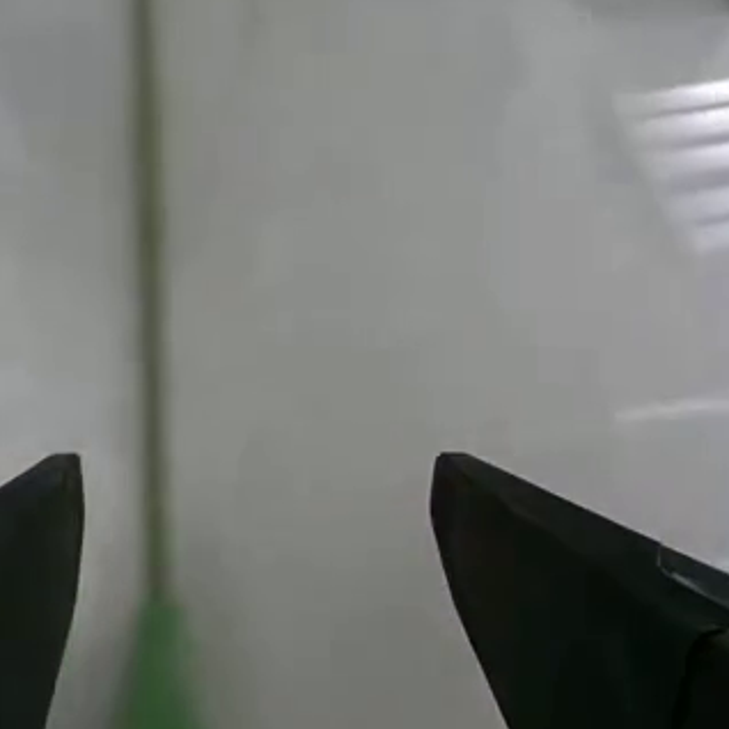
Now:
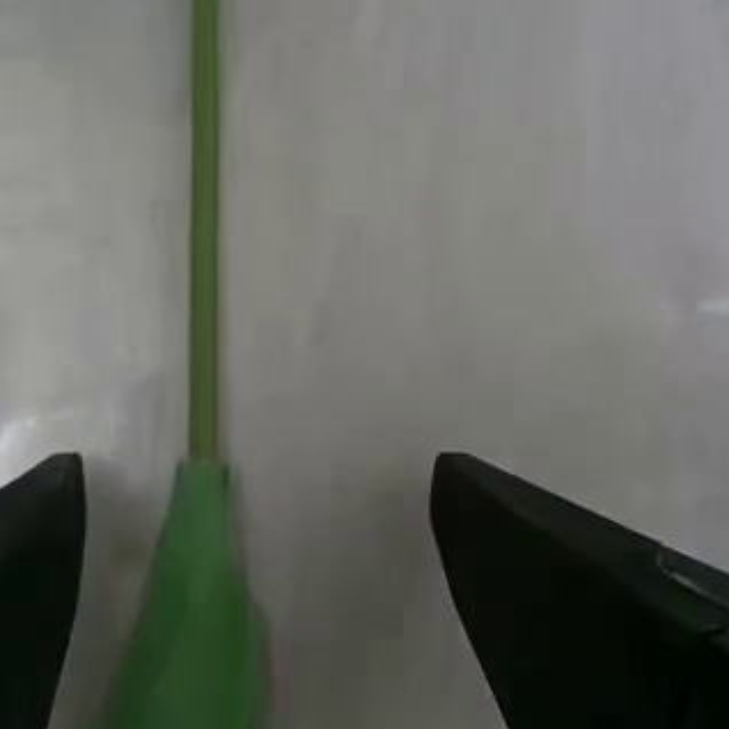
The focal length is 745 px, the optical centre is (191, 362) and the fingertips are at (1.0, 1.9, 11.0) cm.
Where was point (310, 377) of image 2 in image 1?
[257, 505]
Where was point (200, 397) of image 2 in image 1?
[153, 535]
